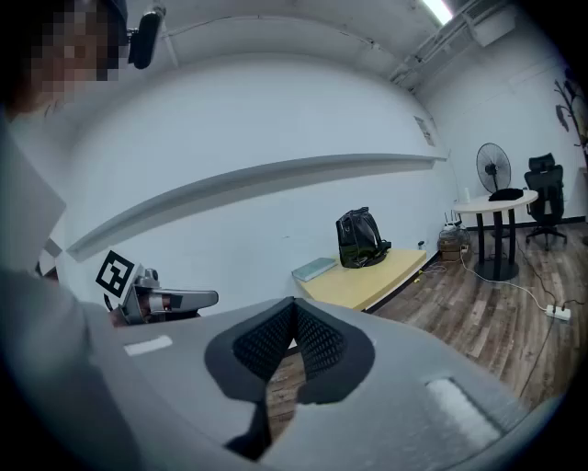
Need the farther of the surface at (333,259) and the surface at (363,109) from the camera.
the surface at (363,109)
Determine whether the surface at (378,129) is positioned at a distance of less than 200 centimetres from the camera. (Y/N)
Y
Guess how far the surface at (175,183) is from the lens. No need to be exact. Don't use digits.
sixty-five centimetres
